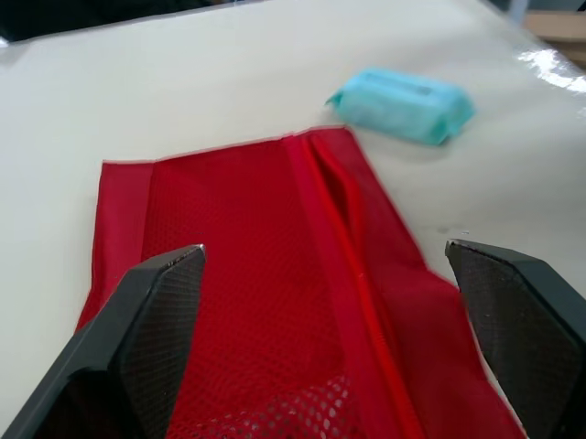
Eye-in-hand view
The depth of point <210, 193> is 223 mm.
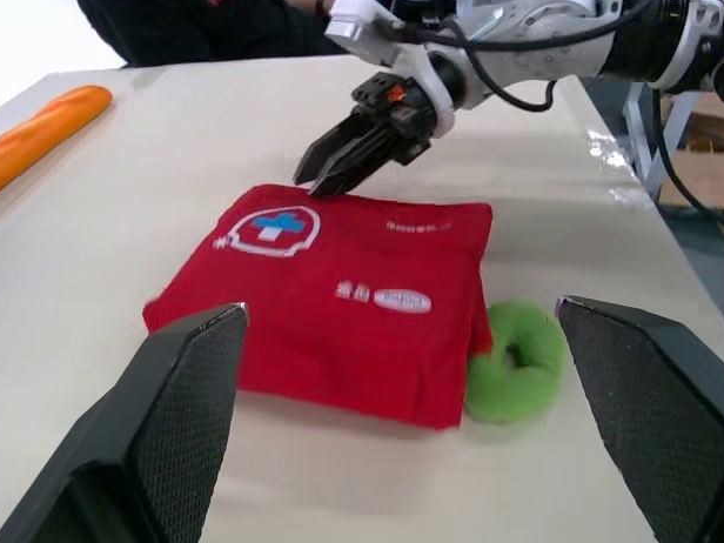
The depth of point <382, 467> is 218 mm.
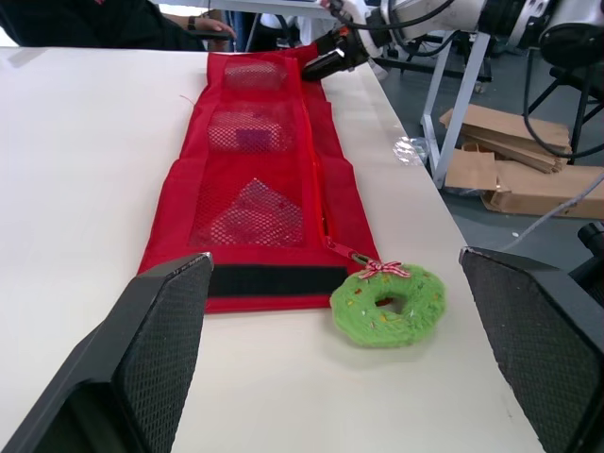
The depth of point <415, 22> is 408 mm.
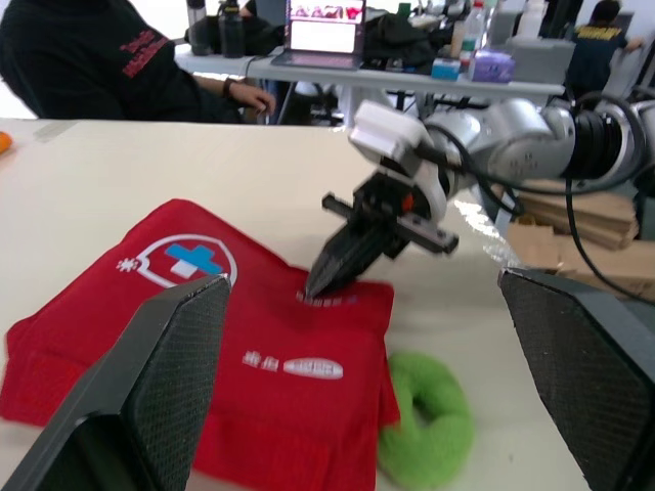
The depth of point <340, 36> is 1342 mm.
